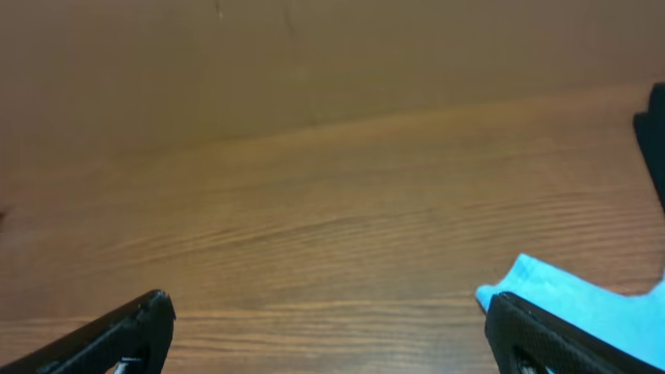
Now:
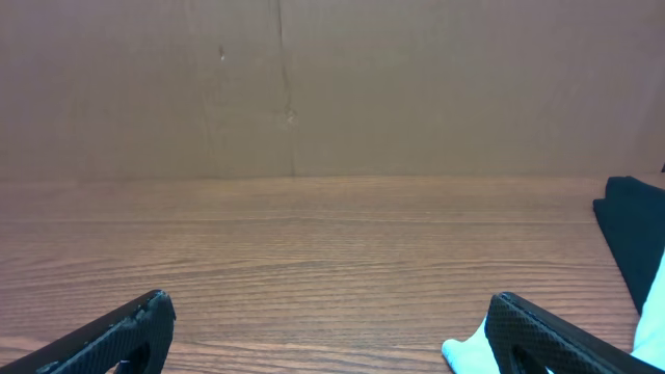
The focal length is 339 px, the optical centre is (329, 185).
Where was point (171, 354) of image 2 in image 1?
[237, 320]
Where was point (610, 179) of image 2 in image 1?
[655, 85]
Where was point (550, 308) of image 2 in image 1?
[581, 242]
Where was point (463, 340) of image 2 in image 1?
[495, 283]
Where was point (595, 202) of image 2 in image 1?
[636, 116]
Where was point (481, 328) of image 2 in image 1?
[513, 271]
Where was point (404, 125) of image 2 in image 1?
[423, 57]
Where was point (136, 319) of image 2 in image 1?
on the gripper
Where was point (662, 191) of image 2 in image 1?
out of view
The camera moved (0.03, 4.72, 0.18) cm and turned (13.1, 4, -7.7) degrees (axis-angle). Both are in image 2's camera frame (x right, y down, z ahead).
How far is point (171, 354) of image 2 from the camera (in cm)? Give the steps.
In image 1: (237, 320)
Lens distortion: small
Without the rotation = (237, 320) rotated by (-13.1, -4, 7.7) degrees = (171, 407)
Disparity in y = 407 − 354 = 53 px
Pixels from centre = 407 − 185 = 222 px
Depth = (focal length × move down − pixels from centre × move ahead) / disparity = (339 × 4.72 − 222 × 0.18) / 53 = (1600.08 − 39.96) / 53 = 1560.12 / 53 = 29.4 cm
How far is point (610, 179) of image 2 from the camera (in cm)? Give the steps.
In image 1: (655, 85)
Lens distortion: small
Without the rotation = (655, 85) rotated by (-13.1, -4, 7.7) degrees = (610, 207)
Disparity in y = 207 − 179 = 28 px
Pixels from centre = 207 − 185 = 22 px
Depth = (focal length × move down − pixels from centre × move ahead) / disparity = (339 × 4.72 − 22 × 0.18) / 28 = (1600.08 − 3.96) / 28 = 1596.12 / 28 = 57.0 cm
